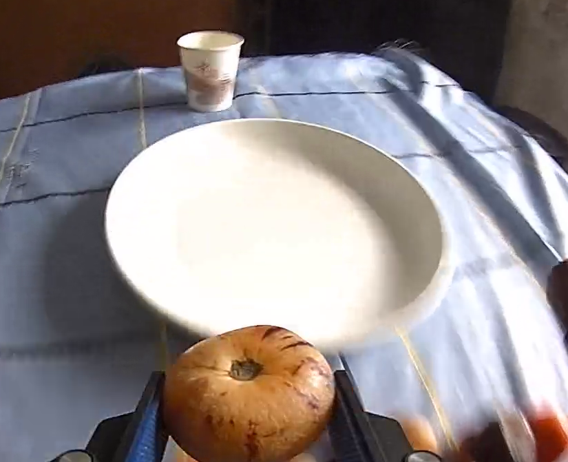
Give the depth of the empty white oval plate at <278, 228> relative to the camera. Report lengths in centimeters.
33.1

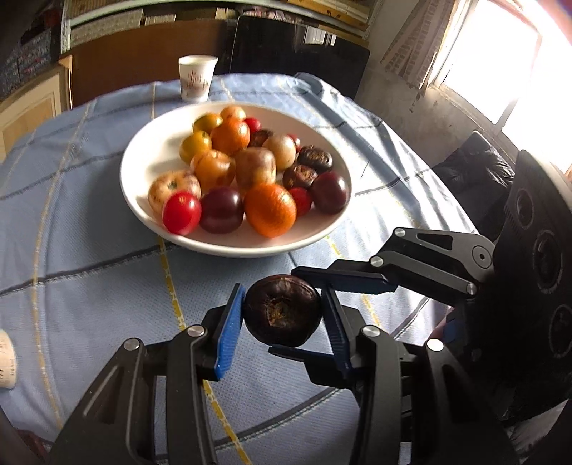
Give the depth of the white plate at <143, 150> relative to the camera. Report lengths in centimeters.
19.0

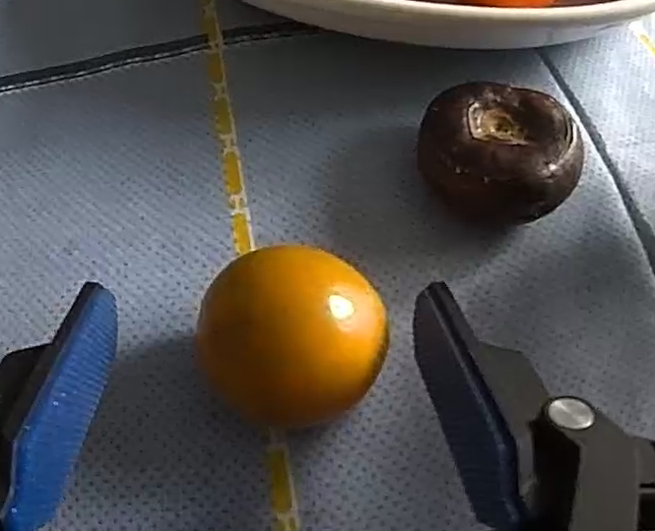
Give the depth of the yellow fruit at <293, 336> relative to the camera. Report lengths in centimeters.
10.6

